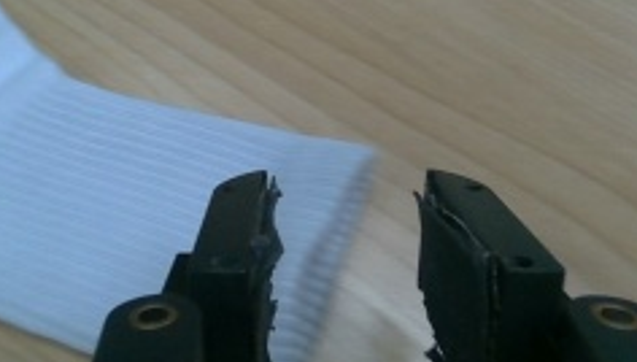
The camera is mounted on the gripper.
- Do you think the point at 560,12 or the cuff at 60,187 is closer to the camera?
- the cuff at 60,187
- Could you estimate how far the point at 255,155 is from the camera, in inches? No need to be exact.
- 6 inches
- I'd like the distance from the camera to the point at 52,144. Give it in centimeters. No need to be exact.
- 17 centimeters
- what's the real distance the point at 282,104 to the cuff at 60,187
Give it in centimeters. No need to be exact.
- 7 centimeters
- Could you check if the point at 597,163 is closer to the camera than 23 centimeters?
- yes
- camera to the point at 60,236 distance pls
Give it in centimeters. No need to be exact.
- 15 centimeters
